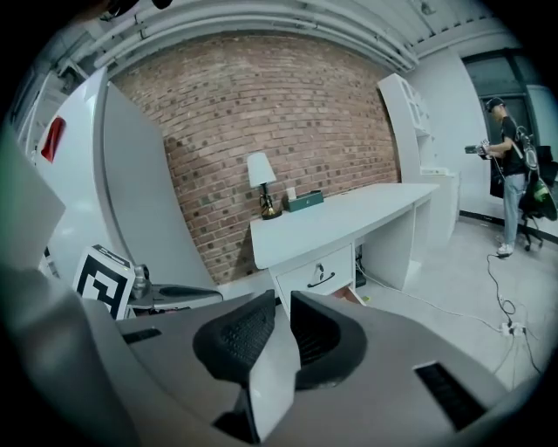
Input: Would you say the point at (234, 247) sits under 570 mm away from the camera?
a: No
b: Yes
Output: a
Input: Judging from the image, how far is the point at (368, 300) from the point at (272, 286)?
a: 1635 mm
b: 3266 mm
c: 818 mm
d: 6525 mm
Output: c
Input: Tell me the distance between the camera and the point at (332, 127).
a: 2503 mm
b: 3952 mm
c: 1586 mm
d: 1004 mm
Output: d
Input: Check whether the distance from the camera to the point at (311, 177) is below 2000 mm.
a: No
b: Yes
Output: b
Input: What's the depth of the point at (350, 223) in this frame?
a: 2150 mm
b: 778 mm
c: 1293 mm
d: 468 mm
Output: d
